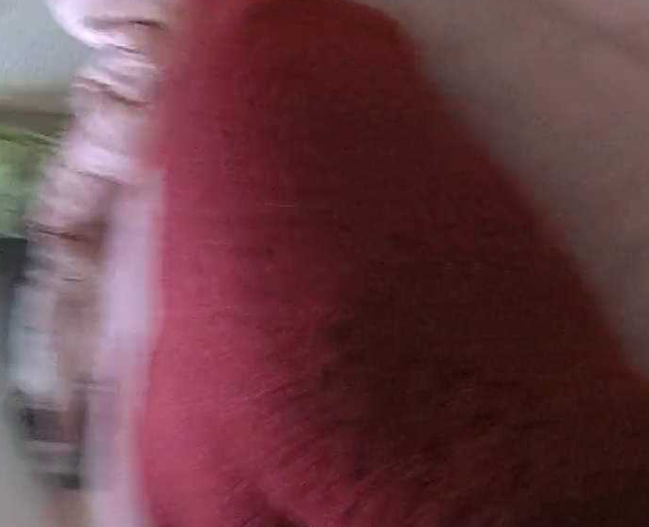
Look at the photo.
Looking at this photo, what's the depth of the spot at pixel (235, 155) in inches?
5.3 inches
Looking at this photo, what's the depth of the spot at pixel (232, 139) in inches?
5.4 inches
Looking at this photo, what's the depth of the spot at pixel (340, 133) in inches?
5.1 inches
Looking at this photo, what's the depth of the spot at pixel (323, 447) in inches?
3.5 inches
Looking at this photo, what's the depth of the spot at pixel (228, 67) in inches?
6.2 inches
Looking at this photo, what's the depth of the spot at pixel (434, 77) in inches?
7.5 inches
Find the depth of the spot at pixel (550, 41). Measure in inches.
5.5 inches
